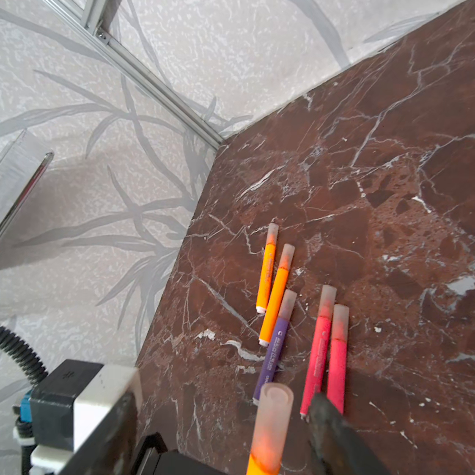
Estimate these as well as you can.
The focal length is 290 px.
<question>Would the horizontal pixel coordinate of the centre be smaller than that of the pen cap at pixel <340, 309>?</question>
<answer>yes</answer>
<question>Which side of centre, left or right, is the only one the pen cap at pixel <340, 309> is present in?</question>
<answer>right</answer>
